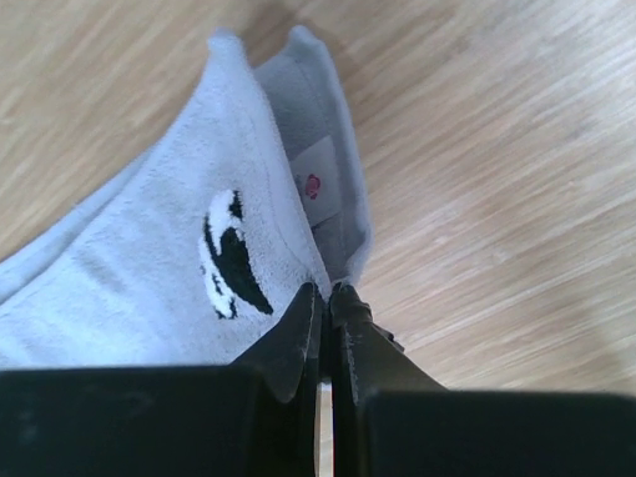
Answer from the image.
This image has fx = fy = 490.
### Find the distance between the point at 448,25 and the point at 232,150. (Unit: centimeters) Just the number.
10.4

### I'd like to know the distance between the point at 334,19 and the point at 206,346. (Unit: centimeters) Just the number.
18.3

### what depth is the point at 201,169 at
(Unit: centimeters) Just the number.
22.9

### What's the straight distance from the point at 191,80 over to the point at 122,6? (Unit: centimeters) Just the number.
3.8

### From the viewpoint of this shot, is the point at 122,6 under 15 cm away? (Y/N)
N

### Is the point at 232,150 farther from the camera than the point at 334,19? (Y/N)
Y

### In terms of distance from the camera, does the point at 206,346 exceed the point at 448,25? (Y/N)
Y

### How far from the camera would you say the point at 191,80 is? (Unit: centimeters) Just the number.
20.5

